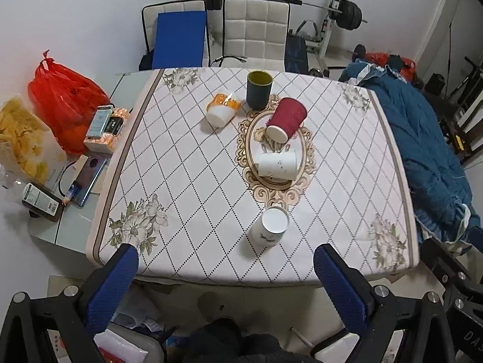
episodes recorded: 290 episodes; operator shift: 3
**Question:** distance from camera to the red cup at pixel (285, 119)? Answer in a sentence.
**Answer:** Seen from the camera, the red cup at pixel (285, 119) lies at a depth of 52.1 cm.

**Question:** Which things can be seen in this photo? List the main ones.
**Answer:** cups, tablecloth, table, chairs, red plastic bag, blue fabric, gripper fingers

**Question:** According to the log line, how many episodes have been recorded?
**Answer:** 290 episodes

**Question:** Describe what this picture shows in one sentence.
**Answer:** Several cups, some upright and some tipped over, sit on a table with a flower-patterned cloth, with a gripper's fingers reaching in from the bottom of the view.

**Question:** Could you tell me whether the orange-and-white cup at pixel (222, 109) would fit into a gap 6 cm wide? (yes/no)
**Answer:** no

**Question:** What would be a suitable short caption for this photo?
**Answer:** Cups on a patterned tablecloth

